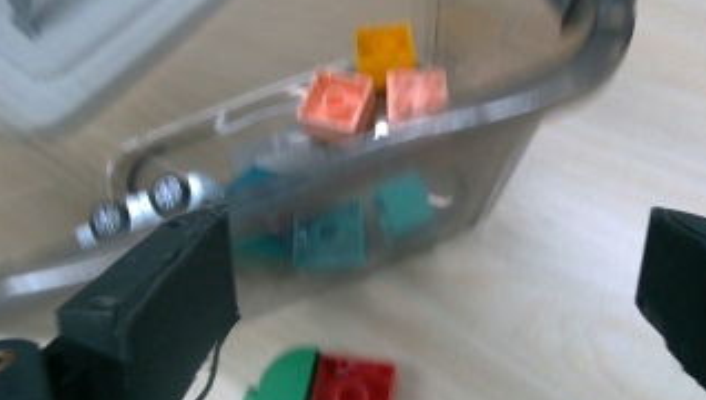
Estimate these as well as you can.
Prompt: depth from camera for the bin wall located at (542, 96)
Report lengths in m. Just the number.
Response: 0.117

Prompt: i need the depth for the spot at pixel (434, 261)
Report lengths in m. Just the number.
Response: 0.234

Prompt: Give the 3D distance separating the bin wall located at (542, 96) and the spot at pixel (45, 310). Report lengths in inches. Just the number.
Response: 5.1

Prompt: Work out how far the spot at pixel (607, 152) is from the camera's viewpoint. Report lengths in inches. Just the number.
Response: 9.7

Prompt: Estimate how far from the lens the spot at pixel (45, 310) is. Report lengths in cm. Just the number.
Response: 11.6

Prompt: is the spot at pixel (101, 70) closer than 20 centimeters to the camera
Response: no

